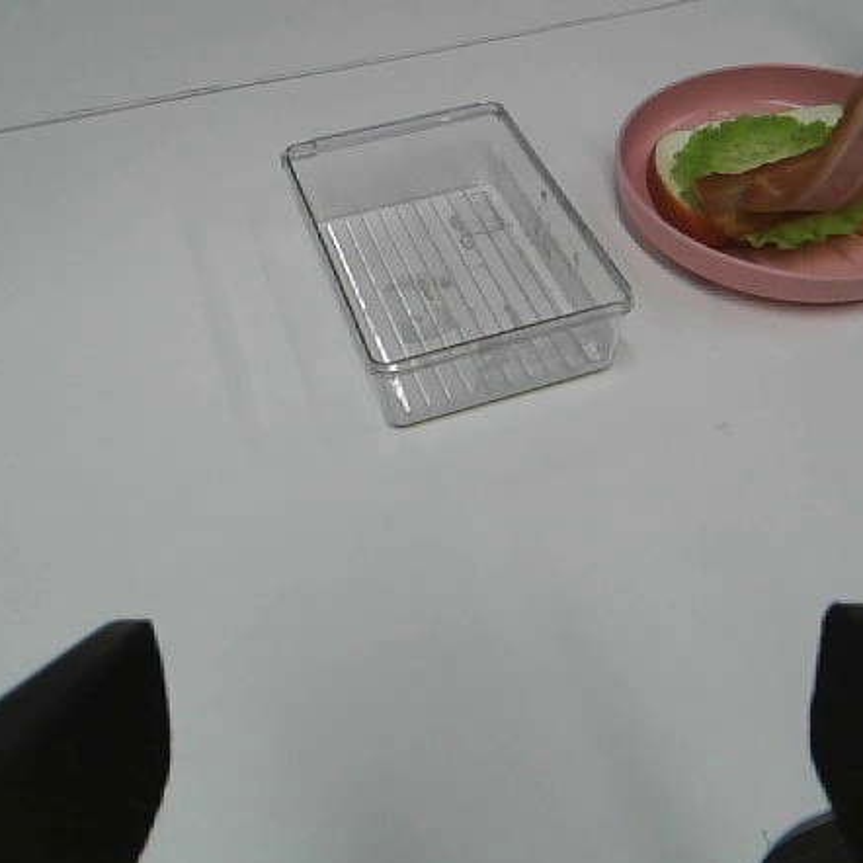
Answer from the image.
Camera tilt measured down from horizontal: 49°
